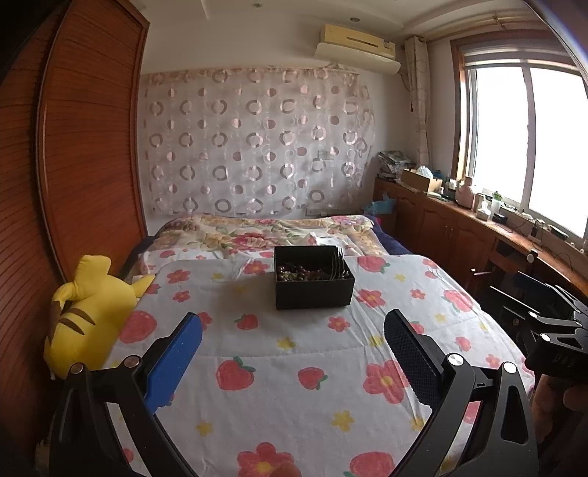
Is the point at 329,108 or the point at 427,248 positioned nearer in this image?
the point at 427,248

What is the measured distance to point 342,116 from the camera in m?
1.899

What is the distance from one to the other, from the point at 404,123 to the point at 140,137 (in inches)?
108.81

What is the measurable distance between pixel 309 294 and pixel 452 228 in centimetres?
146.4

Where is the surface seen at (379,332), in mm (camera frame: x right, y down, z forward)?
(134, 129, 319)

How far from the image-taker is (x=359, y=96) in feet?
5.981

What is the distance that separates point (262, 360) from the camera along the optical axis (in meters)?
0.271

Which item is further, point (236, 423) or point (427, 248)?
point (427, 248)

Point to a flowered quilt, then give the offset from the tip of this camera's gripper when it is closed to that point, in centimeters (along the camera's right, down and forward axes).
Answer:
[265,231], offset (-17.3, -14.3, 123.2)

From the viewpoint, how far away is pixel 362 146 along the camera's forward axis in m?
2.064

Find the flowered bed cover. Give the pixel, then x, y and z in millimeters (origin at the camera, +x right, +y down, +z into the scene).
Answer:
[279, 352], at (-19, 140, 285)

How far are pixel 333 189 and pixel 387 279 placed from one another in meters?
1.904

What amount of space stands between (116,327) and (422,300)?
29.62 inches

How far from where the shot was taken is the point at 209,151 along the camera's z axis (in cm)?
184.8

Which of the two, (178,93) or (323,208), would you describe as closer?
(178,93)

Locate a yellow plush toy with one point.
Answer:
(86, 312)

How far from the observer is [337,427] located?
7.29 inches

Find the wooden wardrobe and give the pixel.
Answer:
[85, 147]

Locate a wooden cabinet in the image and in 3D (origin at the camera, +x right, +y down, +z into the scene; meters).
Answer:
(459, 228), at (1.135, -0.148, 1.237)

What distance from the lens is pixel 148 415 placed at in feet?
0.130

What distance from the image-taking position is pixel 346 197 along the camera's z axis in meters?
2.280

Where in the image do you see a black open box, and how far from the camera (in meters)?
(313, 290), 0.350 meters

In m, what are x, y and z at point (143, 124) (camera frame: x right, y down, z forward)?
(-1.431, -1.192, 1.559)
